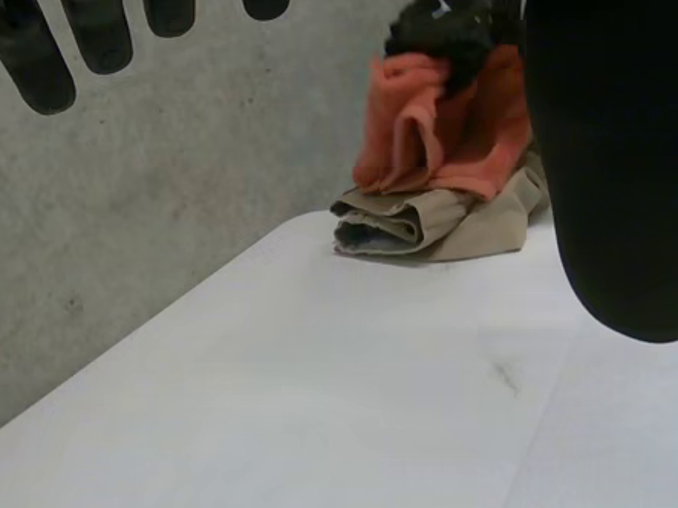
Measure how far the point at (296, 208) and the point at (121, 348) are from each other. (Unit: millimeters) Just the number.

429

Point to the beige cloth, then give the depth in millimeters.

(449, 224), 637 millimeters

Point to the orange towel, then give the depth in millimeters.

(436, 126), 655 millimeters

